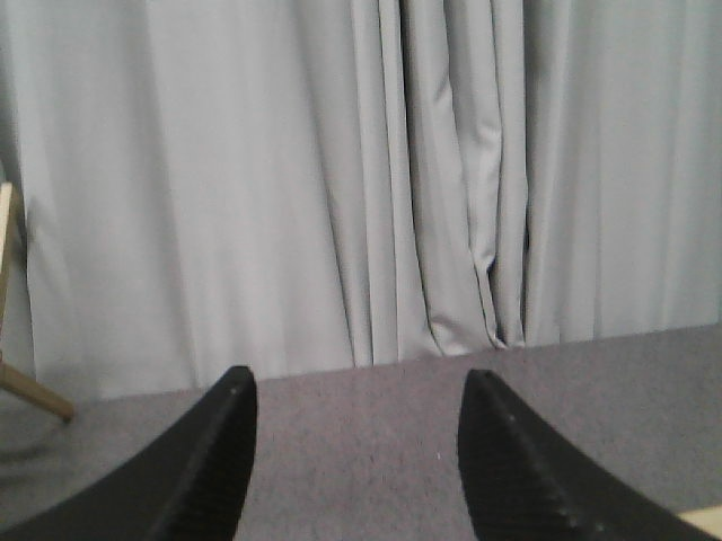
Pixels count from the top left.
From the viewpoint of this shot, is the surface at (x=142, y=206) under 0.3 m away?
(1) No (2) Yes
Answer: 1
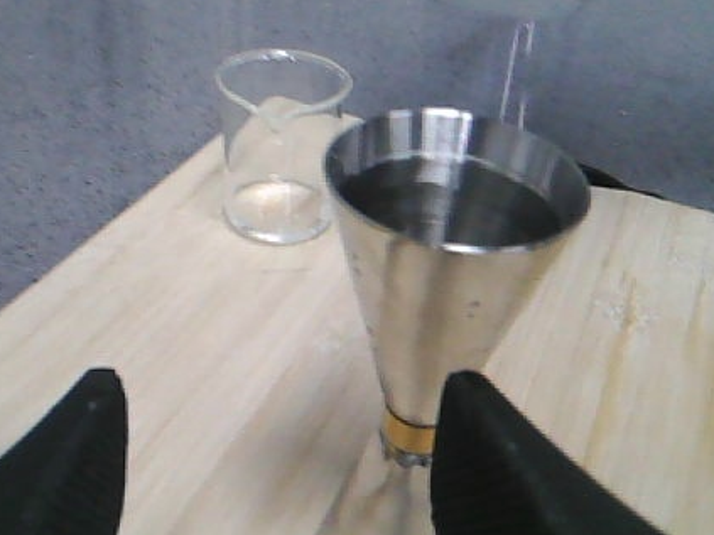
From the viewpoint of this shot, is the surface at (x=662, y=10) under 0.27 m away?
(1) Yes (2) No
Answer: 2
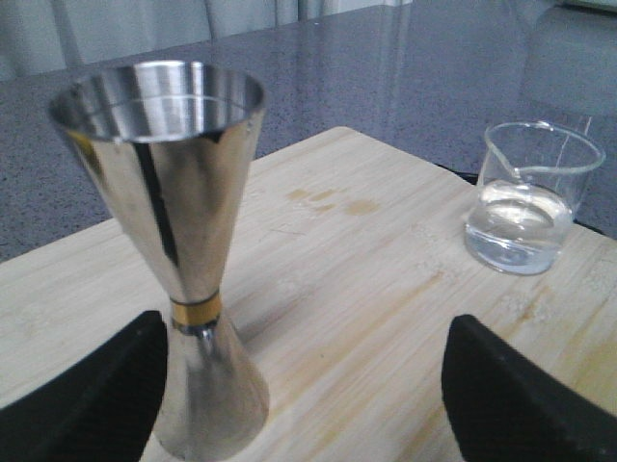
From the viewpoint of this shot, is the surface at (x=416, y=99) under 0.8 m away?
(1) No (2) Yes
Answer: 2
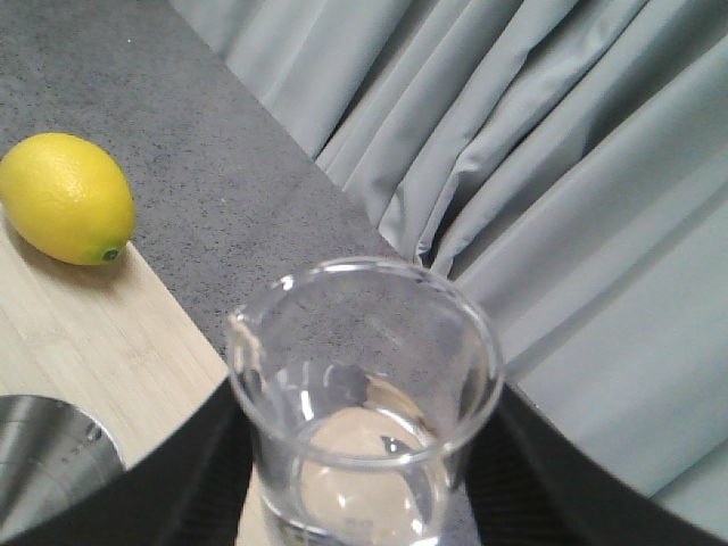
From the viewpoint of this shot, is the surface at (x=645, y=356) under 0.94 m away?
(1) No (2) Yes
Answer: 2
